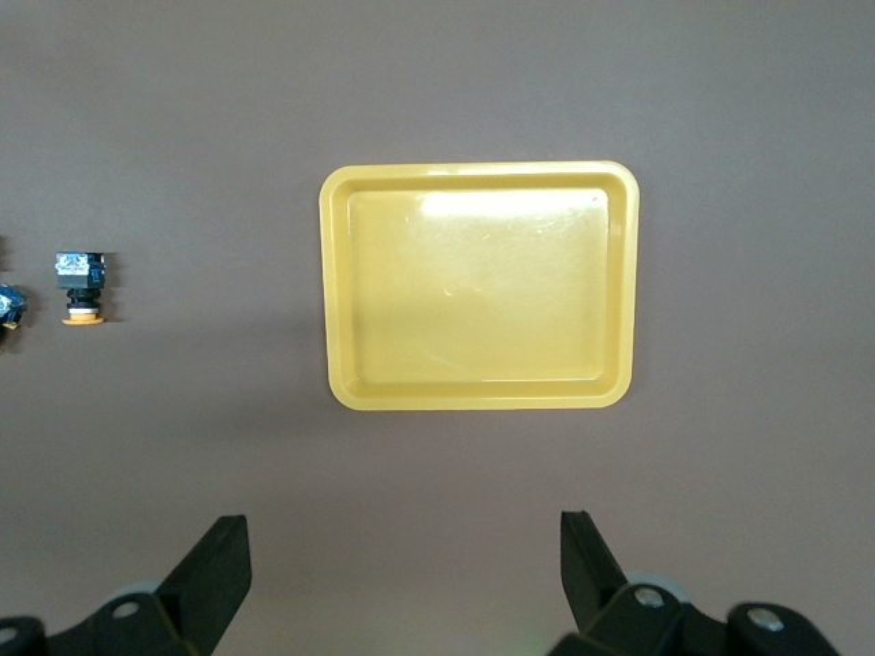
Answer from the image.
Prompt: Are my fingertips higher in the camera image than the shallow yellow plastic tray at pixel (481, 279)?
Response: No.

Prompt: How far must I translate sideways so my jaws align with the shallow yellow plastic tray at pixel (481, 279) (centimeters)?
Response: 6 centimeters to the right.

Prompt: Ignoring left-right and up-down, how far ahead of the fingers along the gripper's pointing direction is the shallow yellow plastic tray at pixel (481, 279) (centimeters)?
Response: Approx. 44 centimeters.

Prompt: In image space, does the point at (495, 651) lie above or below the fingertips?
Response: Below.

